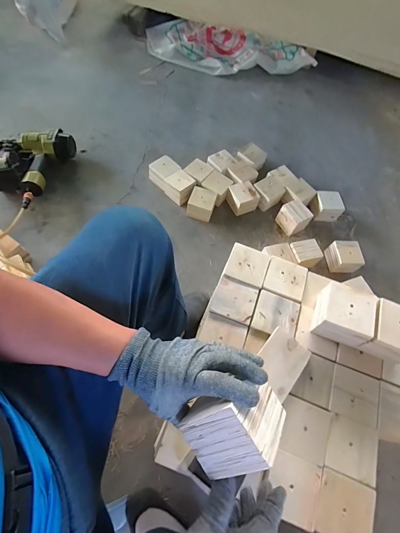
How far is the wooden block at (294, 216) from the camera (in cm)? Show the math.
Edges: (306, 206), (282, 230)
Real span: about 12.9 cm
Span in pixels = sqrt((306 - 282)^2 + (230 - 206)^2) = 34 px
Focal length: about 280 px
Distance from the camera = focal length * real span / span in pixels = 280 * 12.9 / 34 = 106.2 cm
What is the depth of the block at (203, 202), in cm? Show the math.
Edges: (206, 189), (195, 219)
Real span: about 12.2 cm
Span in pixels = sqrt((206 - 195)^2 + (219 - 189)^2) = 32 px
Distance from the camera = focal length * real span / span in pixels = 280 * 12.2 / 32 = 106.8 cm
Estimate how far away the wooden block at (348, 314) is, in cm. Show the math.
Edges: (314, 306), (375, 326)
Real span: about 12.9 cm
Span in pixels = sqrt((375 - 314)^2 + (326 - 306)^2) = 64 px
Distance from the camera = focal length * real span / span in pixels = 280 * 12.9 / 64 = 56.4 cm
